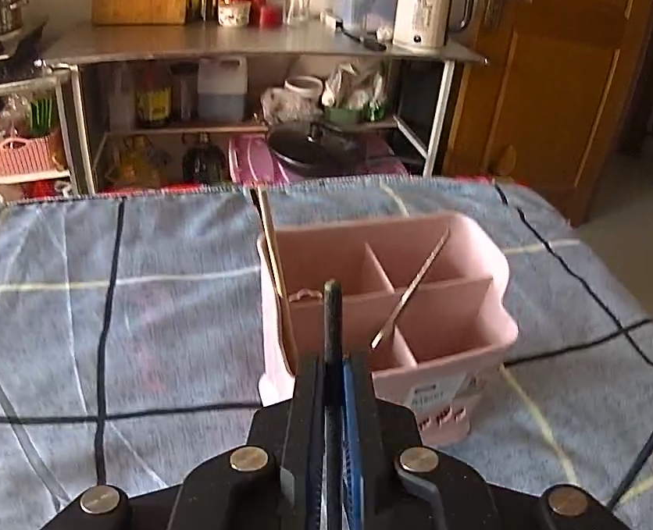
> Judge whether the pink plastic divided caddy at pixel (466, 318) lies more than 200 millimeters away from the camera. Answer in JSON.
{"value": true}
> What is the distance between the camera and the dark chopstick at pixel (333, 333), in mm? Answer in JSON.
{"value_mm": 129}
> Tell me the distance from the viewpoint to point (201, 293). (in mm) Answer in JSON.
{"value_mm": 434}
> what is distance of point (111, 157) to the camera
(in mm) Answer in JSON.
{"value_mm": 1420}
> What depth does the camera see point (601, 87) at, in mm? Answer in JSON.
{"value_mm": 1508}
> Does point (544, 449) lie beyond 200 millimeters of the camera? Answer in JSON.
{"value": true}
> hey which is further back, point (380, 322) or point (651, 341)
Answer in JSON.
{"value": "point (651, 341)"}
